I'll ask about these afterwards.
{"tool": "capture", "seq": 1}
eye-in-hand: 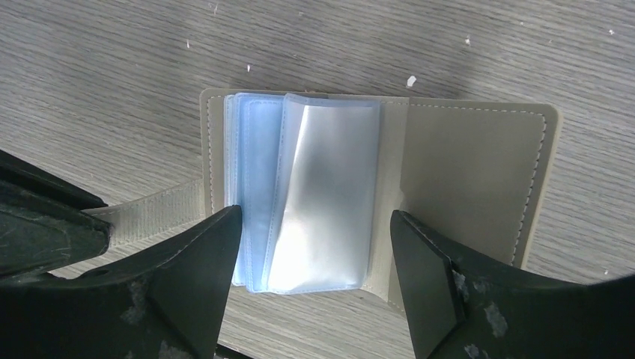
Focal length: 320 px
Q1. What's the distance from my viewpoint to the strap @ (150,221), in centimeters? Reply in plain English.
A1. Its depth is about 13.6cm.

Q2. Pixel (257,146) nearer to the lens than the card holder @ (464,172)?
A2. No.

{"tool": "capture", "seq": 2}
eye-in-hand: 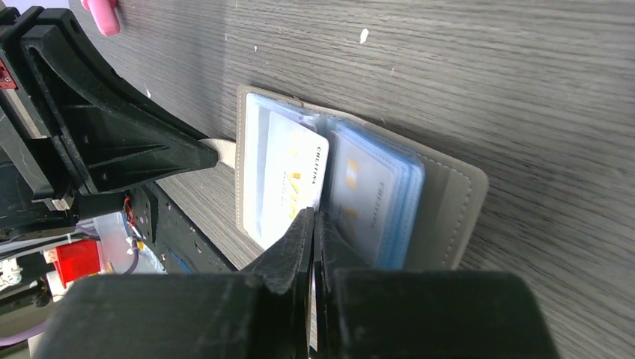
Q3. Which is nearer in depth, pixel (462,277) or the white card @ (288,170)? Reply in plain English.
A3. Going with pixel (462,277).

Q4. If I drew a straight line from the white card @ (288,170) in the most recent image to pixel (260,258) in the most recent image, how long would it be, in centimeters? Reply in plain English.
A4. Best guess: 7.9cm.

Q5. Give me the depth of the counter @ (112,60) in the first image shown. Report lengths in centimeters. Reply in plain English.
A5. About 17.5cm.

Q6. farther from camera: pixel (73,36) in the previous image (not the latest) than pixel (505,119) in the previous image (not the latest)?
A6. Yes.

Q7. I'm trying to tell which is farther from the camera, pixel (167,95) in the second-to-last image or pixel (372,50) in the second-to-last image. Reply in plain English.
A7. I'd go with pixel (167,95) in the second-to-last image.

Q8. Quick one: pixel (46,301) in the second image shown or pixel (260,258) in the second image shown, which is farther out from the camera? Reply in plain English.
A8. The farther one is pixel (46,301) in the second image shown.

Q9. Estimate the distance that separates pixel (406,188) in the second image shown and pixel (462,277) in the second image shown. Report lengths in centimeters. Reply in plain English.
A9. It's about 8.0cm.

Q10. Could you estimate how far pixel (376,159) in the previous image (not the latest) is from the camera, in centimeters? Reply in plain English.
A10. The camera is 14.9cm from pixel (376,159) in the previous image (not the latest).

